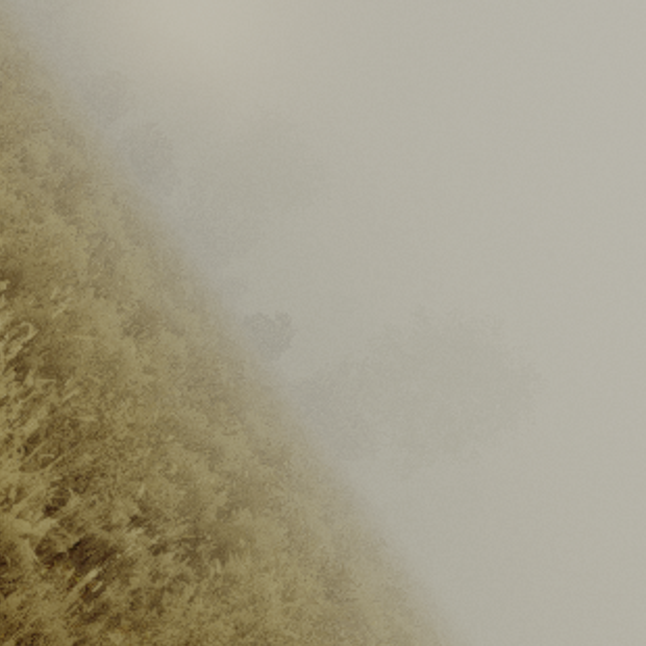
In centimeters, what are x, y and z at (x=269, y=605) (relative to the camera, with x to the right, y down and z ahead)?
(-34, 175, 399)

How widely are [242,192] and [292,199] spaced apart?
5252mm

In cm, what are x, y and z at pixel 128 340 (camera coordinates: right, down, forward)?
(-147, 14, 486)

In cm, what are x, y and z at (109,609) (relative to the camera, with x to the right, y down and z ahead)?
(-103, 138, 302)

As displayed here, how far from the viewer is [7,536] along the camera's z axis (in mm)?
2121

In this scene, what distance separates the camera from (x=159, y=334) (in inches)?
300

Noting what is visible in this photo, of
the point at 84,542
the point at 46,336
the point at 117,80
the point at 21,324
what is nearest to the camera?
the point at 84,542

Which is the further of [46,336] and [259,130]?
[259,130]

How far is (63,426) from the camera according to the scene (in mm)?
3185

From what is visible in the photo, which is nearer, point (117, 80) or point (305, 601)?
point (305, 601)

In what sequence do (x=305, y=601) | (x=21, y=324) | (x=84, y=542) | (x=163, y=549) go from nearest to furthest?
(x=84, y=542) → (x=21, y=324) → (x=163, y=549) → (x=305, y=601)

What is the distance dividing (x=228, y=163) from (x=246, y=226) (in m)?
5.91

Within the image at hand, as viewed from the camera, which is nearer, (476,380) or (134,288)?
(134,288)

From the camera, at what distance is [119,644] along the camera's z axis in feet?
8.00
